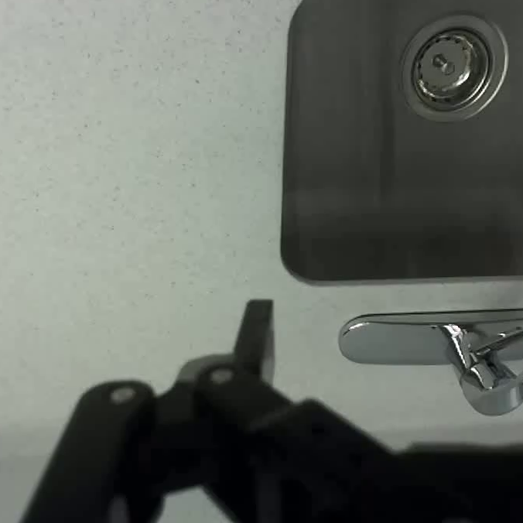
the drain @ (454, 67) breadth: 11.2 centimeters
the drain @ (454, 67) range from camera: 60.2 centimeters
